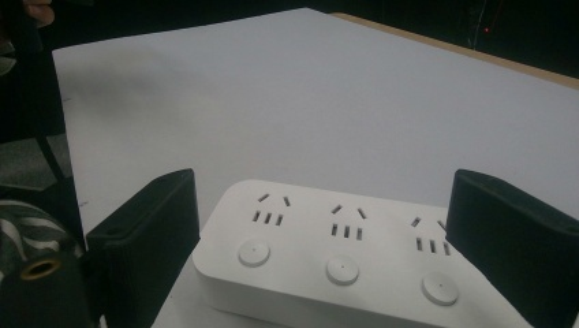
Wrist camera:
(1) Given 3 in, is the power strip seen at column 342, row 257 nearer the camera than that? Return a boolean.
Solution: false
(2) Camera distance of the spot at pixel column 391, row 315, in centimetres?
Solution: 12.0 cm
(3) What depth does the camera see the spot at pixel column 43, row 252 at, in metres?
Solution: 0.222 m
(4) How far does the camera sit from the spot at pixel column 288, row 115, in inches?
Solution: 12.1 in
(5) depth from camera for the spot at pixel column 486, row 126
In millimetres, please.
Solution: 291 mm
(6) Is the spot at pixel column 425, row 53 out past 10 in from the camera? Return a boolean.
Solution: true
